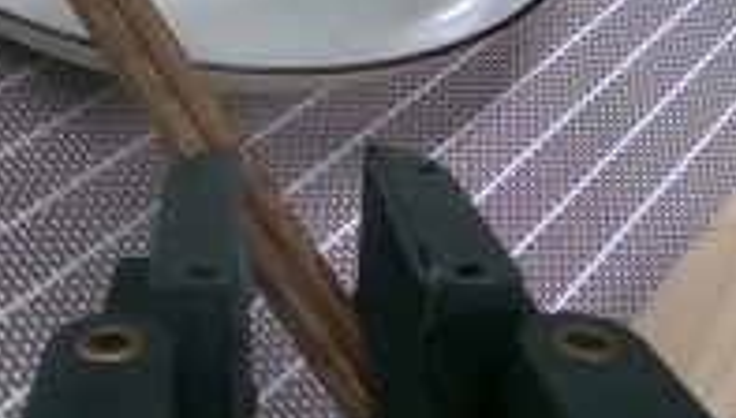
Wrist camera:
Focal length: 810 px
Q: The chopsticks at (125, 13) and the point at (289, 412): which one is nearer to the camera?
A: the chopsticks at (125, 13)
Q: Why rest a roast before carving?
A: Resting lets the meat hold on to more of its juices when it is cut.
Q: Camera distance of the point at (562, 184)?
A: about 7.3 inches
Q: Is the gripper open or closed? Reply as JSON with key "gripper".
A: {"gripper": "open"}
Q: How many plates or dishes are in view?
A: There is one in view.
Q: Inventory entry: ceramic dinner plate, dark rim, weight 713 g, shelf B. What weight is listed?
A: 713 g
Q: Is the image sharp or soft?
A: Somewhat soft and low-resolution
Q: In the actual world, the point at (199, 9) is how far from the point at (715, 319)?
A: about 4.9 inches
